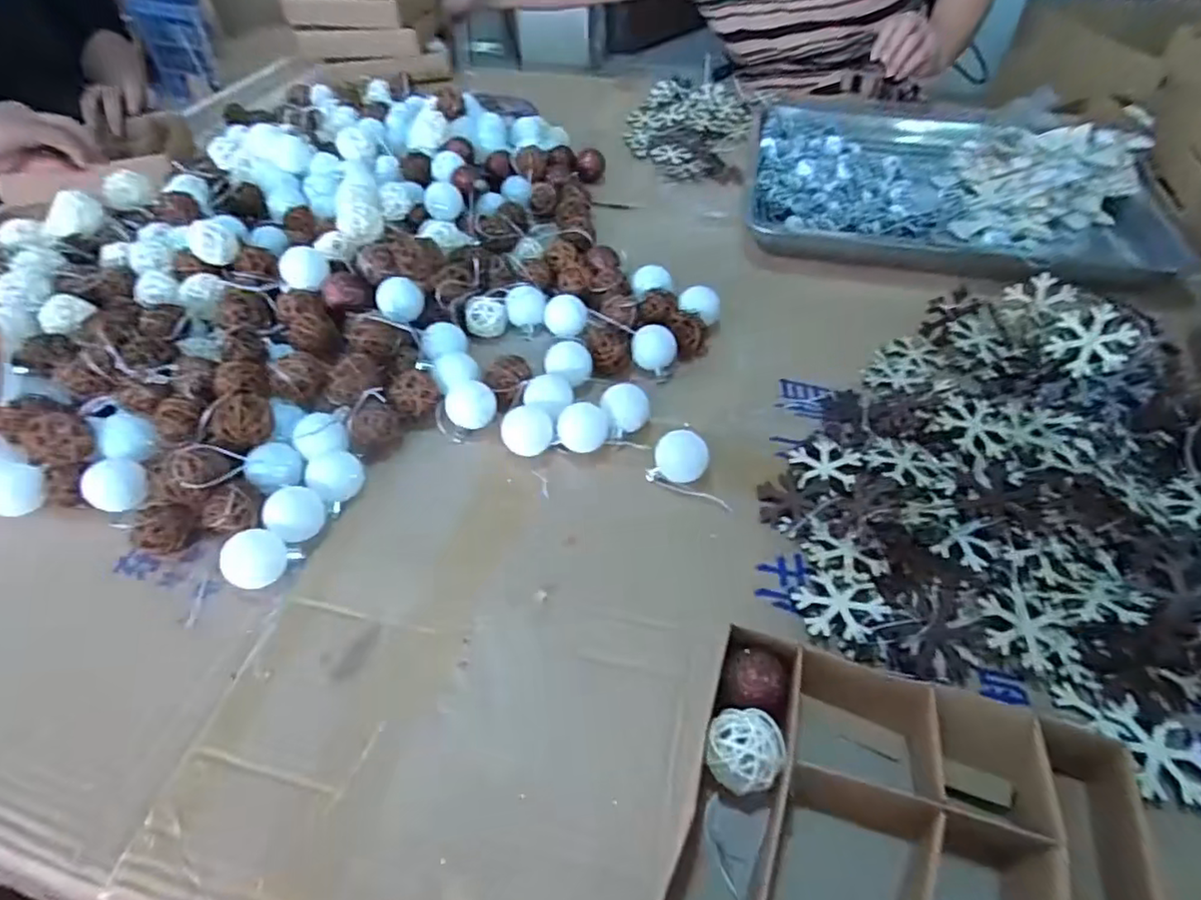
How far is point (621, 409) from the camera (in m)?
0.487
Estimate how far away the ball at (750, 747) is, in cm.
33.5
